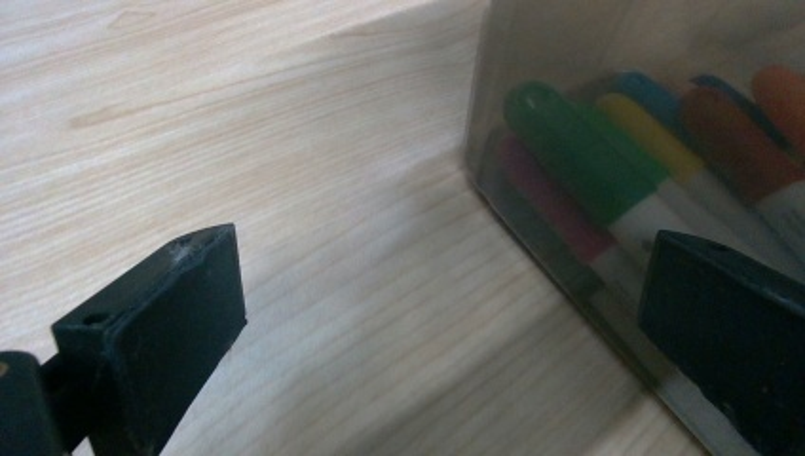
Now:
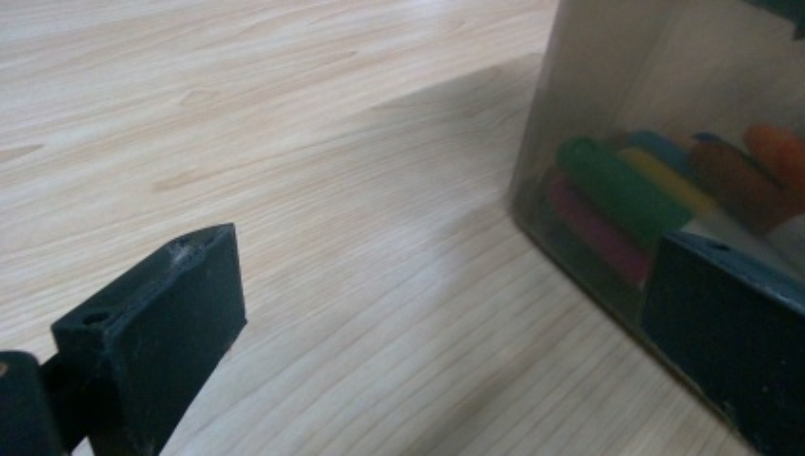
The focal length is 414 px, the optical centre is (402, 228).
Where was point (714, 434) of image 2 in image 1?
[656, 418]
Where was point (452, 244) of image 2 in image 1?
[397, 197]
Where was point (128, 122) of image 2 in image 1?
[47, 46]
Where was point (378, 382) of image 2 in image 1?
[291, 349]
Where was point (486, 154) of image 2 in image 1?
[453, 94]
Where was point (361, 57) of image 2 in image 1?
out of view
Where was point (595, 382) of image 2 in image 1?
[533, 358]
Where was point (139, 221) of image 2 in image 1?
[50, 161]
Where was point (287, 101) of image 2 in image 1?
[232, 26]
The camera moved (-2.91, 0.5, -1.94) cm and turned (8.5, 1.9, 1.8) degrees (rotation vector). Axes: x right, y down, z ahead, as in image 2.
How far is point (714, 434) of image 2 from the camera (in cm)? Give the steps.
Same point in image 1: (656, 418)
Lens distortion: small
Corrected for the turn = (656, 418) rotated by (-8.5, -1.9, -1.8) degrees = (665, 485)
Parallax in y = 485 - 434 = 51 px
Pixels from centre = 485 - 228 = 257 px
Depth = (focal length × move down - pixels from centre × move ahead) / parallax = (414 × 0.5 - 257 × (-1.94)) / 51 = (207 - (-498.58)) / 51 = 705.58 / 51 = 13.8 cm
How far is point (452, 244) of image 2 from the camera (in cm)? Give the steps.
Same point in image 1: (397, 197)
Lens distortion: small
Corrected for the turn = (397, 197) rotated by (-8.5, -1.9, -1.8) degrees = (383, 259)
Parallax in x = 383 - 452 = -69 px
Pixels from centre = 383 - 402 = -19 px
Depth = (focal length × move right - pixels from centre × move ahead) / parallax = (414 × (-2.91) - (-19) × (-1.94)) / (-69) = (-1204.74 - 36.86) / (-69) = -1241.6 / (-69) = 18.0 cm
